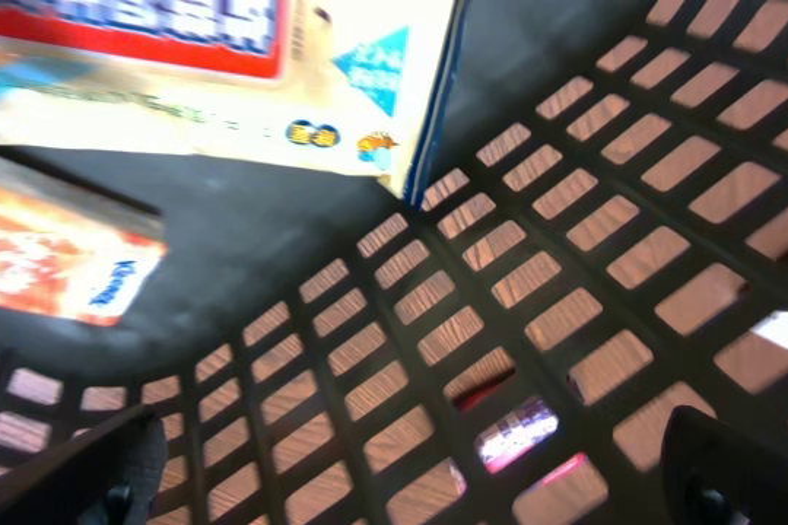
Seen from the wrist camera, the yellow wipes pack near (291, 82) sits off the gripper axis vertically, at 5.7 cm up.
The gap from the gripper tips to the small orange tissue packet near (50, 250) is around 15.2 cm.
The forward distance from the fingertips along the gripper's pointing direction to the yellow wipes pack near (291, 82) is 9.7 cm.
The lateral shift required before the jaws line up with the yellow wipes pack near (291, 82) is 3.7 cm to the left.
